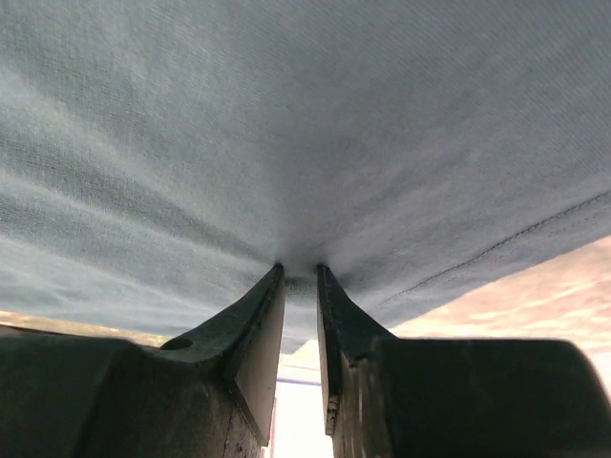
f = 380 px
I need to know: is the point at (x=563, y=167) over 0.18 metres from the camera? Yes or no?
no
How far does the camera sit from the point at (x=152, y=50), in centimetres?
6.7 centimetres
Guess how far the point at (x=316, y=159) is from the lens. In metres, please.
0.092 metres
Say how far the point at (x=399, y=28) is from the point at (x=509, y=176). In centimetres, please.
5.4 centimetres
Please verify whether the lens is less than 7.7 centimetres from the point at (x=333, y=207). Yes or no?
no
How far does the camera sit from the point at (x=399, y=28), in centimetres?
6.2 centimetres
